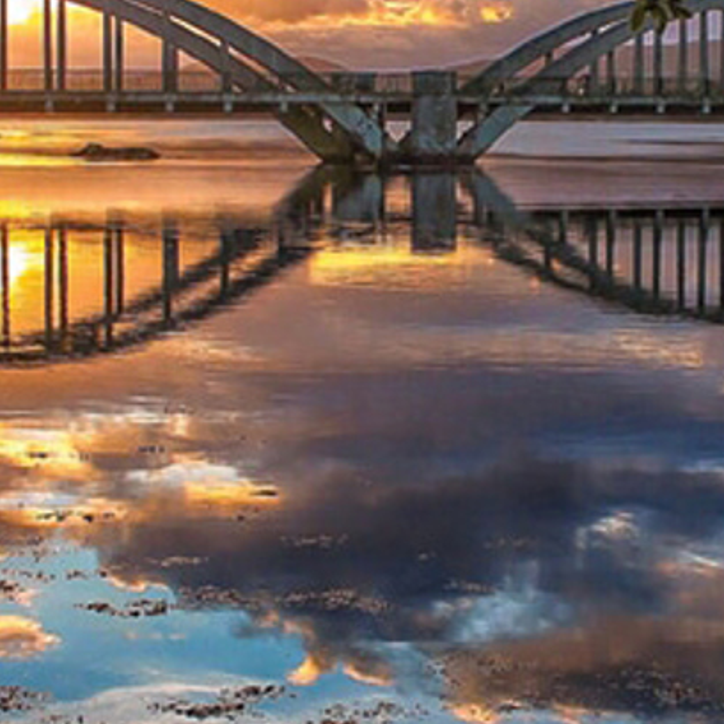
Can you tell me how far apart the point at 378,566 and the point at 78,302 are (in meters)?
20.3

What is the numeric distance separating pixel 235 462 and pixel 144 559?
441cm

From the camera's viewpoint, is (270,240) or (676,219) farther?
(676,219)

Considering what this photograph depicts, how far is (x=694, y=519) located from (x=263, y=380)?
30.6 feet

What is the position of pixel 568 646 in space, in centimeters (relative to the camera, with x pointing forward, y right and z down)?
(1166, 138, 189)

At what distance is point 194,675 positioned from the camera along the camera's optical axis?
35.6ft

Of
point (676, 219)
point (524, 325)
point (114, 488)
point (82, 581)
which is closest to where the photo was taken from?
point (82, 581)

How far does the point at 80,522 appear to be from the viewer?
14.7 meters

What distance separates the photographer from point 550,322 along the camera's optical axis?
103 feet

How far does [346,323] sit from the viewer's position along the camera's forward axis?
30.5m

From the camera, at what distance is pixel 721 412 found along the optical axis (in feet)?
71.2

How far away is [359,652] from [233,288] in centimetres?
2518

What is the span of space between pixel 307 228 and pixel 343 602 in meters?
41.2

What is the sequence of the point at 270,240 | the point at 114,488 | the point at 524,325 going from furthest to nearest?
the point at 270,240 → the point at 524,325 → the point at 114,488

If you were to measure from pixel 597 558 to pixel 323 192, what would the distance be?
5900 cm

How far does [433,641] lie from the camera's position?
11678 millimetres

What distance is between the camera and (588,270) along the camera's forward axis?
136ft

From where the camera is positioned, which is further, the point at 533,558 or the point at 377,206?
the point at 377,206

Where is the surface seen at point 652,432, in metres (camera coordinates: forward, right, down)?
(20.39, 3.42, 0.82)

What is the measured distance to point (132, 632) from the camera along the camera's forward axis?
38.2 feet

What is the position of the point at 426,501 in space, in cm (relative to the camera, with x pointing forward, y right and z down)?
(1629, 61, 130)

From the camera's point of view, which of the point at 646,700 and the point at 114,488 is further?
the point at 114,488

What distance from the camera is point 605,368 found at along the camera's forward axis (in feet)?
84.5
